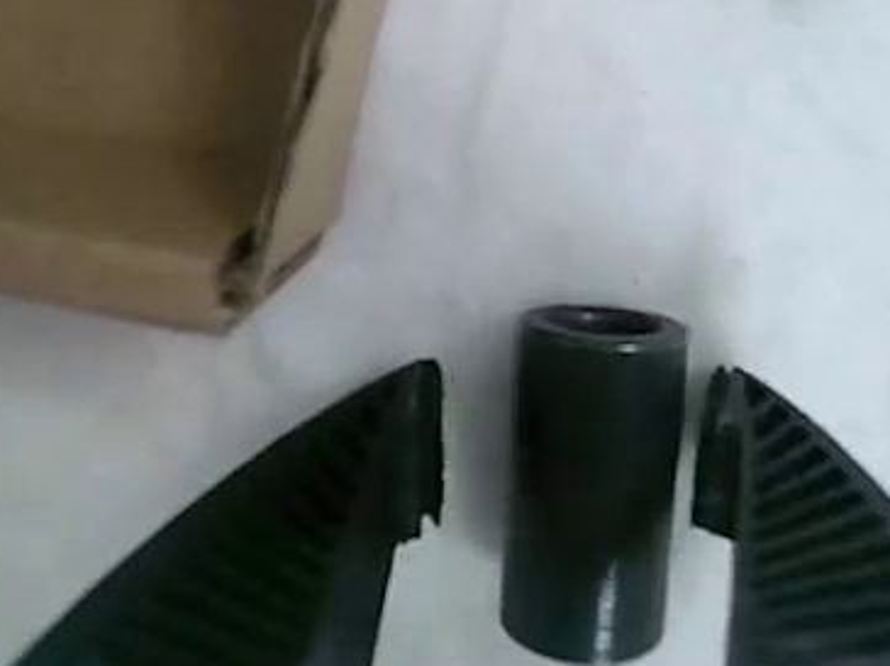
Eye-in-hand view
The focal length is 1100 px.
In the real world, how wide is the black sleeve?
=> 17 mm
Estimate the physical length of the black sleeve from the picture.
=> 38 mm
